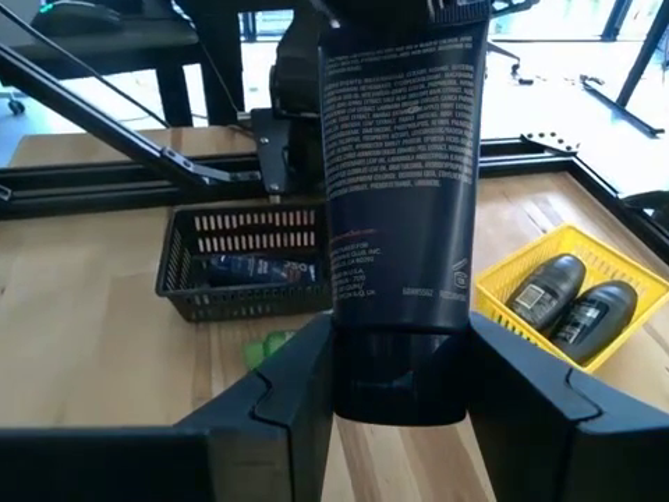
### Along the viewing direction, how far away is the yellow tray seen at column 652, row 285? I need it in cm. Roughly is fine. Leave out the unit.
39

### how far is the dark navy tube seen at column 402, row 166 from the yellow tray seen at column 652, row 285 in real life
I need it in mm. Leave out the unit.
397

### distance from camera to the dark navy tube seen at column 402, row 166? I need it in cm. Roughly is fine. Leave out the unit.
10

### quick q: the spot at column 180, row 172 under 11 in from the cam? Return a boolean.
False

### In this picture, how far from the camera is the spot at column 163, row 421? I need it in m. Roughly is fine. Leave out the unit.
0.33

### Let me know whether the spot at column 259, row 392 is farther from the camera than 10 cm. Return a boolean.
False

